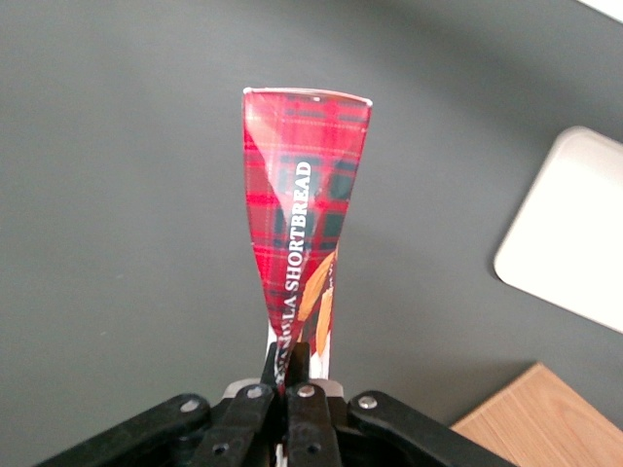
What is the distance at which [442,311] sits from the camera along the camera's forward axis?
0.649 m

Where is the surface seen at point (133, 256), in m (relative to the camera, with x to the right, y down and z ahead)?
(-0.304, 0.030, 0.632)

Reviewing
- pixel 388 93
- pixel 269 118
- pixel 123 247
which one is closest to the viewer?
pixel 269 118

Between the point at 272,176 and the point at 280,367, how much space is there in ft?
0.213

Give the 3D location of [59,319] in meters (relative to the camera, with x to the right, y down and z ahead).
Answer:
(-0.447, 0.142, 0.658)

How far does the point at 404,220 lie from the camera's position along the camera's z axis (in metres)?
0.616

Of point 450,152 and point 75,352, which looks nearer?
point 450,152

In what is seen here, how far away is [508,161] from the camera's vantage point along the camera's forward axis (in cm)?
59.5

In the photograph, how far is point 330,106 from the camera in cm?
11.2

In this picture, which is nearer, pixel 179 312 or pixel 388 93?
pixel 388 93

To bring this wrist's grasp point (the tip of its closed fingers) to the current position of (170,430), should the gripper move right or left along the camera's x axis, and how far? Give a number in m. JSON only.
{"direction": "left", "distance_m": 0.026}

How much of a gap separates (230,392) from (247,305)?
1.752 ft

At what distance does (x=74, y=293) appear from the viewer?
25.49 inches

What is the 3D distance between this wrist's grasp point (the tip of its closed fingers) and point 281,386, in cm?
4.0

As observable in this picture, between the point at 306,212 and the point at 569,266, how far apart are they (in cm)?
67.1

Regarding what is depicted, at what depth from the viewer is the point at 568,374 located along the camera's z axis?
67.2 centimetres

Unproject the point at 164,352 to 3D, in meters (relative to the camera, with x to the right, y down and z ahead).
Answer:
(-0.268, 0.203, 0.670)

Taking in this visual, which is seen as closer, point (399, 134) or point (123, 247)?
point (399, 134)

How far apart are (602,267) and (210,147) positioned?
2.210ft

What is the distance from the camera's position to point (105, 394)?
68.9 centimetres

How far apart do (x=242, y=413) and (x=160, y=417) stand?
2.2 cm

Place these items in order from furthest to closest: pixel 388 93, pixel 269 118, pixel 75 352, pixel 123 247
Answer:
pixel 75 352, pixel 123 247, pixel 388 93, pixel 269 118

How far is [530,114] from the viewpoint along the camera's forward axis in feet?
1.902

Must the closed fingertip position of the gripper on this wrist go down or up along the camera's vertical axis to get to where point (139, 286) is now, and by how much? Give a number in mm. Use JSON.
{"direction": "down", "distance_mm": 30}

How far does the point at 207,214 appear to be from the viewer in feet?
2.022

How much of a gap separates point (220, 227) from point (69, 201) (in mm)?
250

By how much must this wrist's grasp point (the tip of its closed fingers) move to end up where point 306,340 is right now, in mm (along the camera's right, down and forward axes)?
(9, -14, -21)
